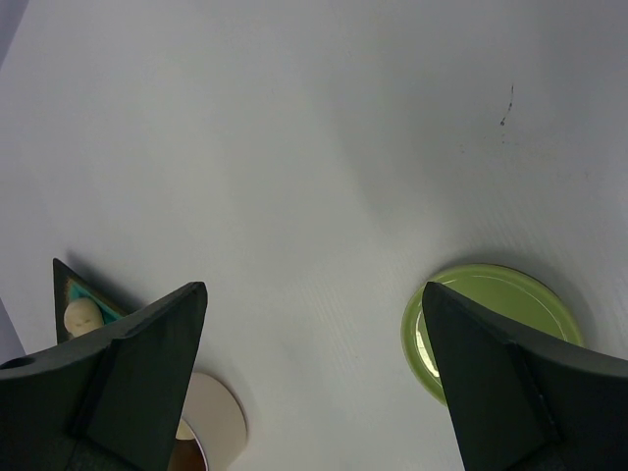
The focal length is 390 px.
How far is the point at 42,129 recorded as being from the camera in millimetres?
520

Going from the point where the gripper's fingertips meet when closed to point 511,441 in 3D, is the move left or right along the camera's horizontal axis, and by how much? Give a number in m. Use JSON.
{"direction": "right", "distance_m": 0.044}

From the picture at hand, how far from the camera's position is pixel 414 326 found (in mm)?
283

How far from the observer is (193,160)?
380 mm

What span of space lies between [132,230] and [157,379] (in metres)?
0.405

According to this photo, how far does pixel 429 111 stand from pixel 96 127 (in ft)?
1.295

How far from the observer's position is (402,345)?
290 millimetres

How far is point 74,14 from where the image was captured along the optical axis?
16.80 inches

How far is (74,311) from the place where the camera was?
1.693 feet

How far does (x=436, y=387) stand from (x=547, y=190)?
0.158 metres

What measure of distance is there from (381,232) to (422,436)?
0.174 meters

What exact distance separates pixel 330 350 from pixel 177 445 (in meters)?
0.216

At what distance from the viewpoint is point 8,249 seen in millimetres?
681

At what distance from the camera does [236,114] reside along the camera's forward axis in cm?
33.8

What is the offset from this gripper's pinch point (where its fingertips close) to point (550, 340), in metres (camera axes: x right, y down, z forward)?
(0.054, 0.003, -0.064)

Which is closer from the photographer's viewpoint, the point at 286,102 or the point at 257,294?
the point at 286,102

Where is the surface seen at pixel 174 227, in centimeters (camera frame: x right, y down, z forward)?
(-15.7, -1.4, 42.0)

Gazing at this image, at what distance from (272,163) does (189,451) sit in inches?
12.75

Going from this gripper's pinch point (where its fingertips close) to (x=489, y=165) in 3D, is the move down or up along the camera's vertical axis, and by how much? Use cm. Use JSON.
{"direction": "up", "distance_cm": 6.6}

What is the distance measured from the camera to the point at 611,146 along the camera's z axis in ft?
0.681

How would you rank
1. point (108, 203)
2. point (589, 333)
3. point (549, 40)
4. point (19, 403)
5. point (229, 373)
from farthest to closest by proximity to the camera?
point (108, 203), point (229, 373), point (589, 333), point (549, 40), point (19, 403)

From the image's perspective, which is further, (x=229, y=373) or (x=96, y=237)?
(x=96, y=237)

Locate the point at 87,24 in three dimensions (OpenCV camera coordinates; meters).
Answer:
(-0.253, -0.237, 0.418)

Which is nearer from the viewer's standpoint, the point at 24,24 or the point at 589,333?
the point at 589,333

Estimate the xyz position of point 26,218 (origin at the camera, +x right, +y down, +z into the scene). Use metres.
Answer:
(-0.471, -0.034, 0.612)

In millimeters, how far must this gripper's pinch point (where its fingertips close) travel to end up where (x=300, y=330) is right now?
218

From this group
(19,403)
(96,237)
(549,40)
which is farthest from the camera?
(96,237)
